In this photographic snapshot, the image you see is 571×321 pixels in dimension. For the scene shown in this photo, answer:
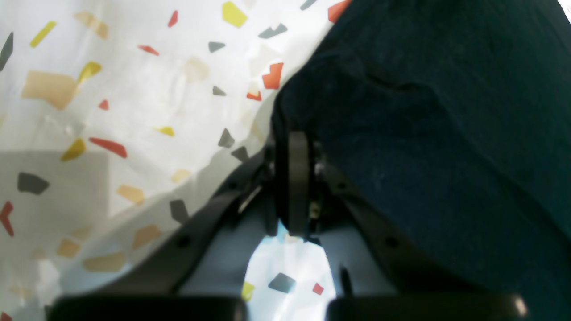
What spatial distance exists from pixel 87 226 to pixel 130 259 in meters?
0.019

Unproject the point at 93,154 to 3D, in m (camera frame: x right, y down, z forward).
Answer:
(-0.074, -0.003, 0.090)

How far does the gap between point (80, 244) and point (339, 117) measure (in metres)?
0.122

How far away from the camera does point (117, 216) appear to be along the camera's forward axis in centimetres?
9.1

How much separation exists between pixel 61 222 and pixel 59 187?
0.51 inches

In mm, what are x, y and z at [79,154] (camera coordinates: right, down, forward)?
(-78, -3, 89)

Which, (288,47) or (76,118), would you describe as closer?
(76,118)

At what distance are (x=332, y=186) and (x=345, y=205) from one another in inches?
0.42

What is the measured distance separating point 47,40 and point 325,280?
15.1 centimetres

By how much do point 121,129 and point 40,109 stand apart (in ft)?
0.087

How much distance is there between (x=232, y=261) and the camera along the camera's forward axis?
7.9cm

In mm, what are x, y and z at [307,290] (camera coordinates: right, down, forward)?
(8, 60, 113)

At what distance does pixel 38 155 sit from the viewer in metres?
0.085

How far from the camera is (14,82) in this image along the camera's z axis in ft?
0.274

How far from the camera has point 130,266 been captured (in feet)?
0.301

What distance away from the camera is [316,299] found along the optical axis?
0.114 m

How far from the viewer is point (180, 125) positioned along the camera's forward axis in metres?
0.100

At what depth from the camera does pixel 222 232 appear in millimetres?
68

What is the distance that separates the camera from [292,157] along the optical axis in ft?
0.329
